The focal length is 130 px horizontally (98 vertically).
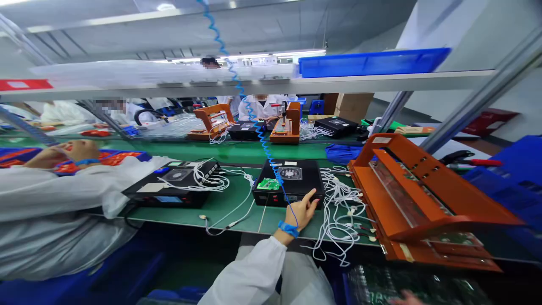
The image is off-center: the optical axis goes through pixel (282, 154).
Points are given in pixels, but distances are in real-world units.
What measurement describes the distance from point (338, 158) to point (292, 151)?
0.385 meters

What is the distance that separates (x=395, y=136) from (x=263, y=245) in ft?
1.917

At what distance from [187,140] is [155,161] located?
0.489 metres

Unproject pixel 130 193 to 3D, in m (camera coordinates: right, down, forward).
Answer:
(-0.571, 0.195, 0.496)

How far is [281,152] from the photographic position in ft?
3.608

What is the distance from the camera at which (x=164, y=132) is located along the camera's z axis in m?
1.117

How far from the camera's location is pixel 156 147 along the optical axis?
4.017 ft

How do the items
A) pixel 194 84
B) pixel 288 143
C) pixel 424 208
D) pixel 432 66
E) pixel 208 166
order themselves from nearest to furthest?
1. pixel 424 208
2. pixel 432 66
3. pixel 194 84
4. pixel 208 166
5. pixel 288 143

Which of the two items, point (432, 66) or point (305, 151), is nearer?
point (432, 66)

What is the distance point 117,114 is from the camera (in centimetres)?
149.2

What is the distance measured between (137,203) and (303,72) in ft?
2.864

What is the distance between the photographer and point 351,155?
775 millimetres

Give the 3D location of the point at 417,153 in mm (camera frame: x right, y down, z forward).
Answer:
(369, -3, 354)

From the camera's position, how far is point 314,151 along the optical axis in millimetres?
1003

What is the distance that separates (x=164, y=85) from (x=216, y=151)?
82.3 centimetres

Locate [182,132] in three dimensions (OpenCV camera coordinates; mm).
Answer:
(-808, -239, 1083)

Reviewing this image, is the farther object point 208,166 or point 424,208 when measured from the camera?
point 208,166

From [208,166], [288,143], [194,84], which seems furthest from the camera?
[288,143]

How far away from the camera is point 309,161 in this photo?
1.878ft

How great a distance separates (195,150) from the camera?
1.166 metres

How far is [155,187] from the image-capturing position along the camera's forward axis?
0.474 meters

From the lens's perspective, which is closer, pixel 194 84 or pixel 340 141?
pixel 194 84

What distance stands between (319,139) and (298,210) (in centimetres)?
76.8
